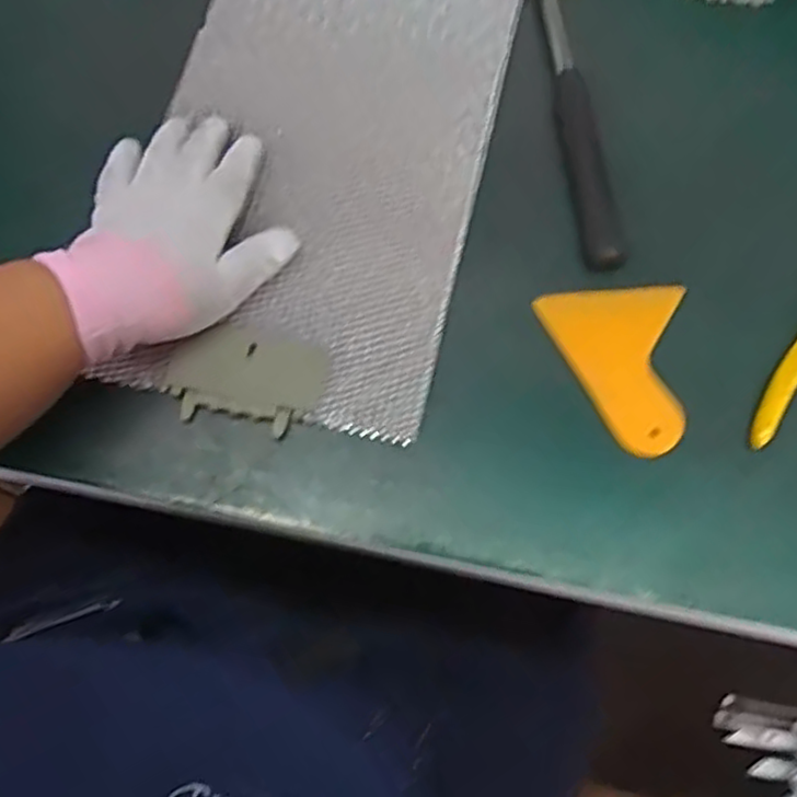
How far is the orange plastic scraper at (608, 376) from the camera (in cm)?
43.7
